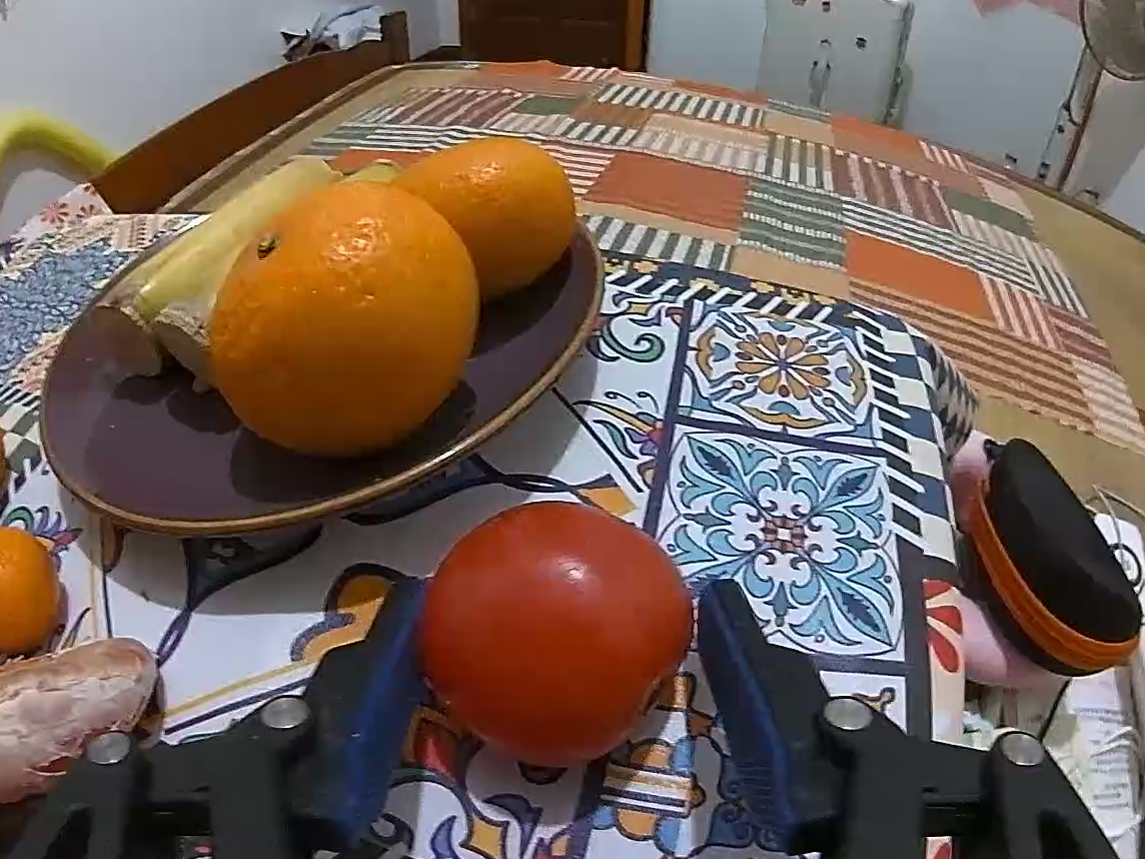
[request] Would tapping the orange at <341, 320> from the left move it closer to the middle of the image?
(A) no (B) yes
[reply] B
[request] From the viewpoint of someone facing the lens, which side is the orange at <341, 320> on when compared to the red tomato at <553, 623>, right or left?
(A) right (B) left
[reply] A
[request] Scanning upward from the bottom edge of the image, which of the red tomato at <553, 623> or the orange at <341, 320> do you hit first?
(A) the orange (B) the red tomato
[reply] B
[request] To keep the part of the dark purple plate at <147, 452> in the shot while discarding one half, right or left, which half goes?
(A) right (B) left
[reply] A
